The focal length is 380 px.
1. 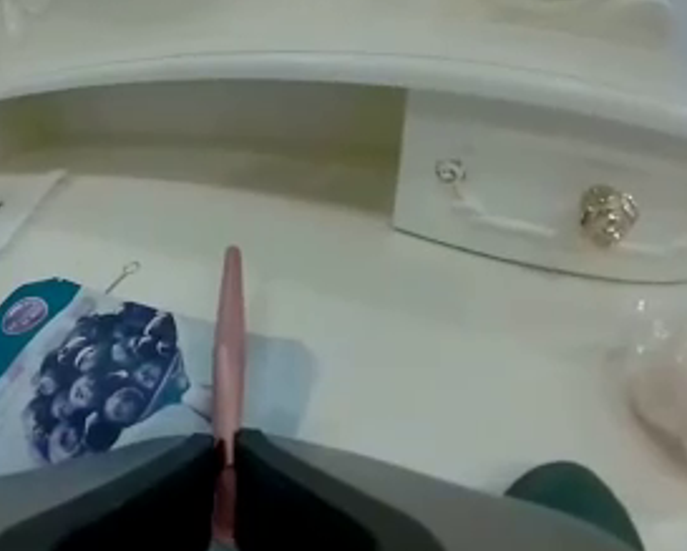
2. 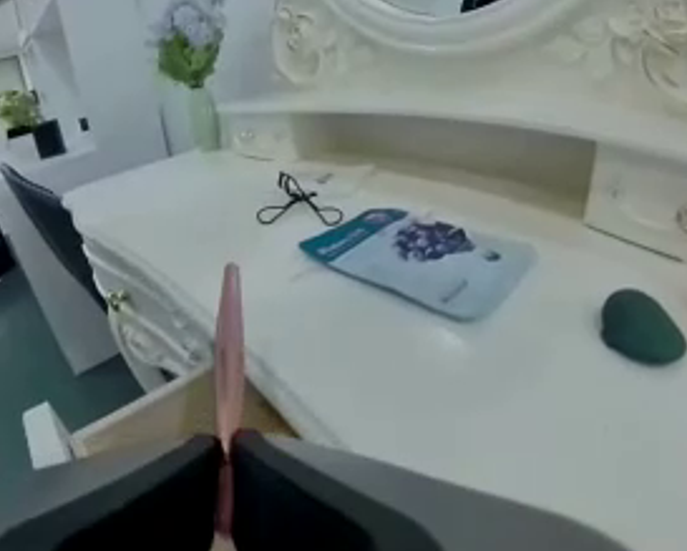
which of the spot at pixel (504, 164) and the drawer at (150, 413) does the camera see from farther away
spot at pixel (504, 164)
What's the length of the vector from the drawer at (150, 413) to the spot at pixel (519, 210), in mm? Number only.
376
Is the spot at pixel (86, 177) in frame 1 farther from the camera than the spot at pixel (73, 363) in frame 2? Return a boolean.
false
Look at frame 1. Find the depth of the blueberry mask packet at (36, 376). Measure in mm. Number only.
114
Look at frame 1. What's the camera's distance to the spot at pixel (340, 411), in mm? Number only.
128
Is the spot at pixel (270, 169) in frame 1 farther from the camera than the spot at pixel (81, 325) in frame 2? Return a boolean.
false
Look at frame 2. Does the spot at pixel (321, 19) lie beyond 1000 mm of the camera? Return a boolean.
false
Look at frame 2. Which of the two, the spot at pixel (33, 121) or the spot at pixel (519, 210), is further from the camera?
spot at pixel (33, 121)
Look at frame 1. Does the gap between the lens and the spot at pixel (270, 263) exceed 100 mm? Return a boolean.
true
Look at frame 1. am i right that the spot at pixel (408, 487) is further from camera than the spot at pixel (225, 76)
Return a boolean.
false
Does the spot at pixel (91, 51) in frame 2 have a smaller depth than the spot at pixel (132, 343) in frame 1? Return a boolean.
false
